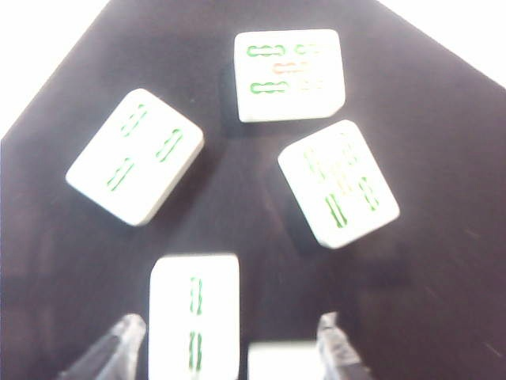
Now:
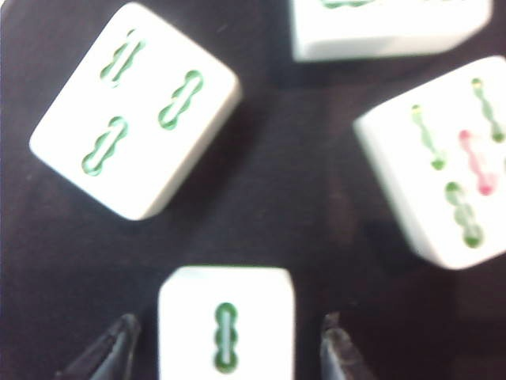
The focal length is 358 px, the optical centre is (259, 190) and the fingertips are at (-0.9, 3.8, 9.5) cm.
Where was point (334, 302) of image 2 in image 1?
[268, 279]
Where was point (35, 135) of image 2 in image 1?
[71, 170]
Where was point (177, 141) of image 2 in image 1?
[165, 171]
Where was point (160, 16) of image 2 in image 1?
[156, 96]
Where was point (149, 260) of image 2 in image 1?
[140, 255]
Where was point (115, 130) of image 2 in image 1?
[126, 166]
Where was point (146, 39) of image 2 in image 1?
[148, 110]
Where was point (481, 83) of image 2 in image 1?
[342, 135]
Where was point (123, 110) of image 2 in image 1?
[132, 152]
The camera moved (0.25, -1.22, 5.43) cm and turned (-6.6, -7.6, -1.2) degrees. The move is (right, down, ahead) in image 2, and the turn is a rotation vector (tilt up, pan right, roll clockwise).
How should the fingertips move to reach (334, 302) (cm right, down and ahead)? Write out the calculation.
Match in image 1: (268, 279)
Lens distortion: small
Corrected for the turn = (268, 279) rotated by (6.6, 7.6, 1.2) degrees = (314, 238)
Shift in y = 238 - 302 = -64 px
Pixels from centre = 238 - 190 = 48 px
Depth = (focal length * move down - pixels from centre * move ahead) / shift = (358 * (-1.22) - 48 * 5.43) / (-64) = (-436.76 - 260.64) / (-64) = -697.4 / (-64) = 10.9 cm
Right of the camera = (x - centre x) * depth / focal length = (334 - 259) * 10.9 / 358 = 2.3 cm
Down from the camera = (y - centre y) * depth / focal length = (302 - 190) * 10.9 / 358 = 3.4 cm
Offset = (right, down, depth) - fingertips = (2.3, 3.4, 10.9) - (-0.9, 3.8, 9.5) = (3.2, -0.4, 1.4) cm
If I closed now, would that point be between the fingertips? maybe
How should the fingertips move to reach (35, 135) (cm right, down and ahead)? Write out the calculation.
Match in image 1: (71, 170)
Lens distortion: small
Corrected for the turn = (71, 170) rotated by (6.6, 7.6, 1.2) degrees = (127, 127)
Shift in x = 127 - 35 = 92 px
Pixels from centre = 127 - 259 = -132 px
Depth = (focal length * move right - pixels from centre * move ahead) / shift = (358 * 0.25 - (-132) * 5.43) / 92 = (89.5 - (-716.76)) / 92 = 806.26 / 92 = 8.8 cm
Right of the camera = (x - centre x) * depth / focal length = (35 - 259) * 8.8 / 358 = -5.5 cm
Down from the camera = (y - centre y) * depth / focal length = (135 - 190) * 8.8 / 358 = -1.4 cm
Offset = (right, down, depth) - fingertips = (-5.5, -1.4, 8.8) - (-0.9, 3.8, 9.5) = (-4.6, -5.2, -0.7) cm
If I closed now, would that point be between the fingertips? no
